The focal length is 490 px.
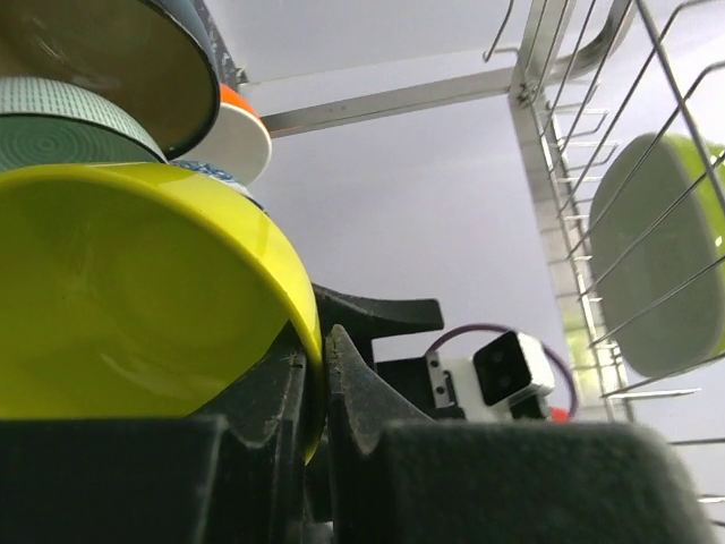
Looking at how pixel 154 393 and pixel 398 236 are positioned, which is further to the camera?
pixel 398 236

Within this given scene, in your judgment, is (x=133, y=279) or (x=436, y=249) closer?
(x=133, y=279)

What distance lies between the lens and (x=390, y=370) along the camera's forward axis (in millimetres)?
341

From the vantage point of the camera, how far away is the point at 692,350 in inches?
8.25

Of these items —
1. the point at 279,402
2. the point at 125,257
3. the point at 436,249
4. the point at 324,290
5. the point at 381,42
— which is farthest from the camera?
the point at 381,42

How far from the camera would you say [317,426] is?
0.120 meters

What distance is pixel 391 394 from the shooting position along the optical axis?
0.303 feet

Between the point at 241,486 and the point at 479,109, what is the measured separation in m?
0.925

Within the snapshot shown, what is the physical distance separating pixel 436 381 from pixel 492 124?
662mm

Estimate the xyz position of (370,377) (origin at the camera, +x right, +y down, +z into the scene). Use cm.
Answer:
(0.2, 2.2, 10.0)

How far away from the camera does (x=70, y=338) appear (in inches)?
6.18

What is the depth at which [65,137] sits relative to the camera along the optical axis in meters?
0.176

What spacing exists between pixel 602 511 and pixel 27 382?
167 millimetres

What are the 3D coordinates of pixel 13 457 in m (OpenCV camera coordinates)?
(-0.023, 0.012, 0.030)

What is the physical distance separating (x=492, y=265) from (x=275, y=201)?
38.5 centimetres

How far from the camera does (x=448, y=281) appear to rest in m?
0.796

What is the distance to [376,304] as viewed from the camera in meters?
0.327
